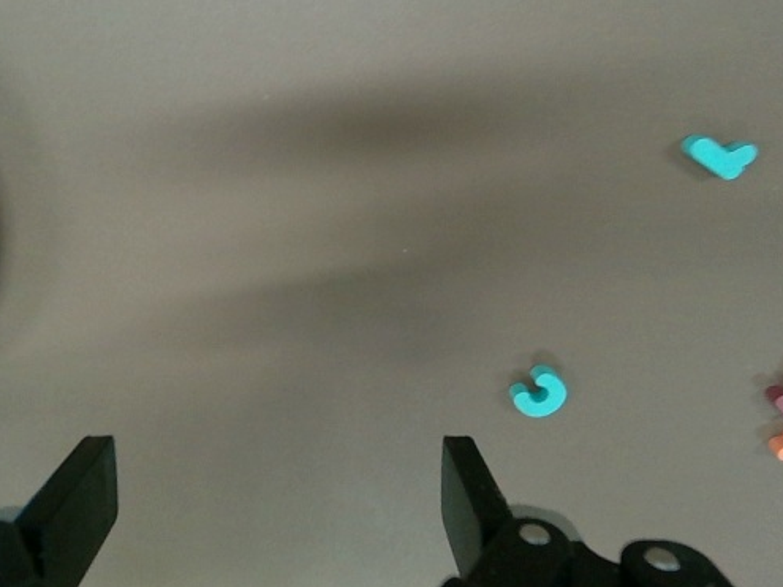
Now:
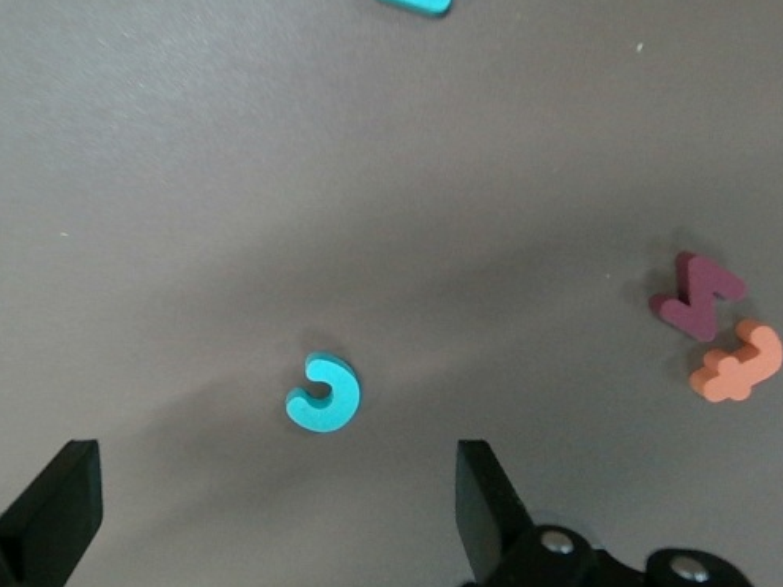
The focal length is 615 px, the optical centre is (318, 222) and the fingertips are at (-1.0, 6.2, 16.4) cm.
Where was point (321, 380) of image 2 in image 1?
[542, 385]
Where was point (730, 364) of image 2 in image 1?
out of view
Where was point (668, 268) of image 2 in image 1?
out of view
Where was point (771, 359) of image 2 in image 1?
out of view
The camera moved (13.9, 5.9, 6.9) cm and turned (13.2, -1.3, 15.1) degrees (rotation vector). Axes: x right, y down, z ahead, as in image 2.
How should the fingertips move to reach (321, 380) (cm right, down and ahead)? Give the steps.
Match in image 1: (542, 385)
Lens distortion: small
Without the rotation = (542, 385) rotated by (-13.2, 1.3, -15.1) degrees = (635, 475)
Parallax in x = 635 - 321 = 314 px
Pixels from centre = 635 - 318 = 317 px
Depth = (focal length * move right - pixels from centre * move ahead) / parallax = (615 * 13.9 - 317 * 6.9) / 314 = (8548.5 - 2187.3) / 314 = 6361.2 / 314 = 20.3 cm
Right of the camera = (x - centre x) * depth / focal length = (321 - 318) * 20.3 / 615 = 0.1 cm
Down from the camera = (y - centre y) * depth / focal length = (380 - 222) * 20.3 / 615 = 5.2 cm
From the fingertips = (right, down, depth) - fingertips = (0.1, 5.2, 20.3) - (-1.0, 6.2, 16.4) = (1.1, -1.0, 3.9) cm
Between the fingers? no
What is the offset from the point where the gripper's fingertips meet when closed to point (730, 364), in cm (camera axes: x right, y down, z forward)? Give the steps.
Match in image 1: out of view, so can't triangulate
Estimated depth ≈ 20.2 cm
Right of the camera ≈ 13.7 cm
Down from the camera ≈ 4.7 cm
From the fingertips = (right, down, depth) - fingertips = (13.7, 4.7, 20.2) - (-1.0, 6.2, 16.4) = (14.7, -1.5, 3.8) cm
Between the fingers? no
